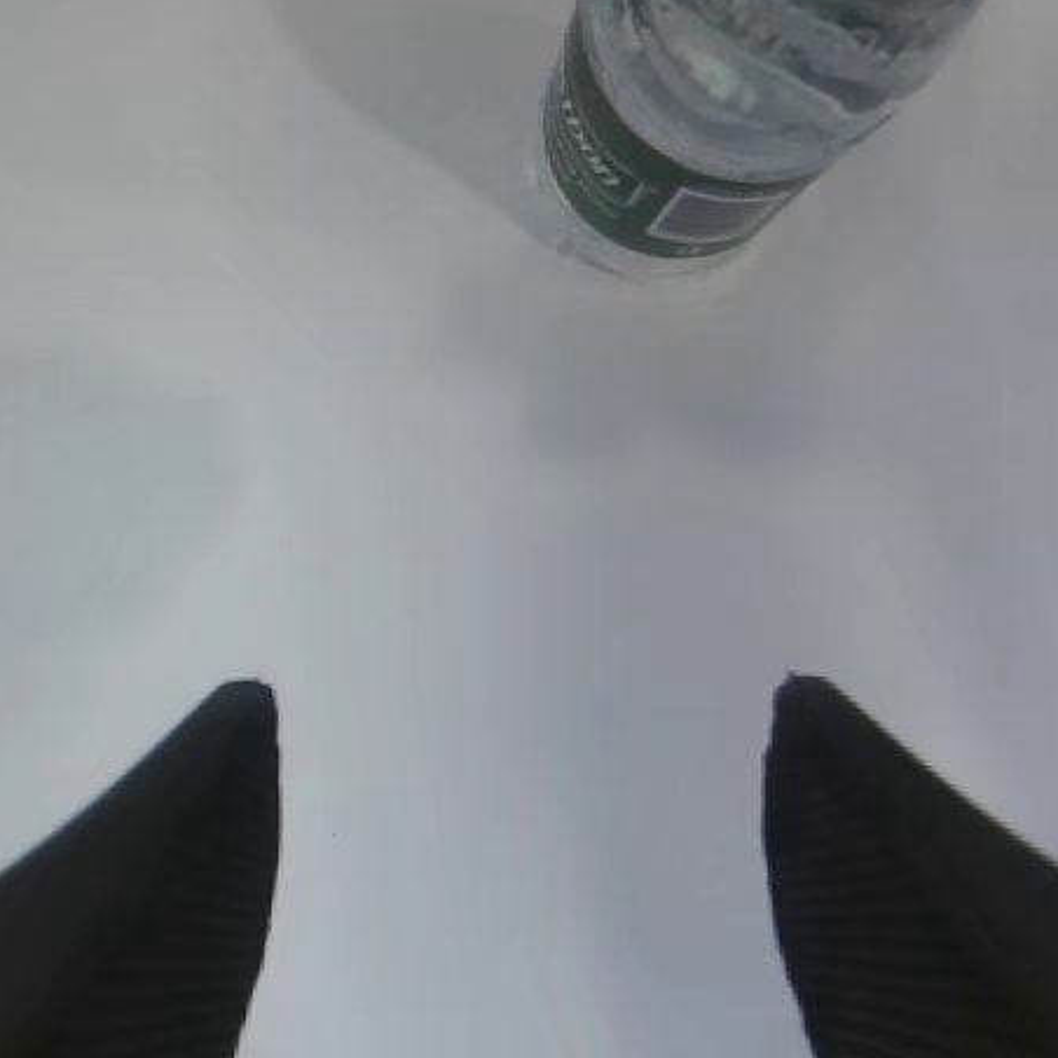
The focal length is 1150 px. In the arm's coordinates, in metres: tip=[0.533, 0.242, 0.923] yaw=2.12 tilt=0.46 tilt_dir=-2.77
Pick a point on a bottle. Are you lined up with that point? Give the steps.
Bottle: at (726, 62)
Spot straight below the gripper: (455, 651)
Offset right in the picture ~ 0.032 m
Offset up in the picture ~ 0.093 m
Picture right, in the arm's axes = (cos(yaw), sin(yaw)) = (cos(2.12), sin(2.12)) = (-0.522, 0.853)
Picture up, in the arm's axes = (-sin(yaw), cos(yaw)) = (-0.853, -0.522)
Move = offset right * picture right + offset up * picture up = 0.032 * (-0.522, 0.853) + 0.093 * (-0.853, -0.522) = (-0.096, -0.021) m
New position = tip + move = (0.533, 0.242) + (-0.096, -0.021) = (0.437, 0.221) m
Length of the move = sqrt((-0.096)**2 + (-0.021)**2) = 0.098 m
Lined up (within 0.02 m)? 0.098 >= 0.02, so no
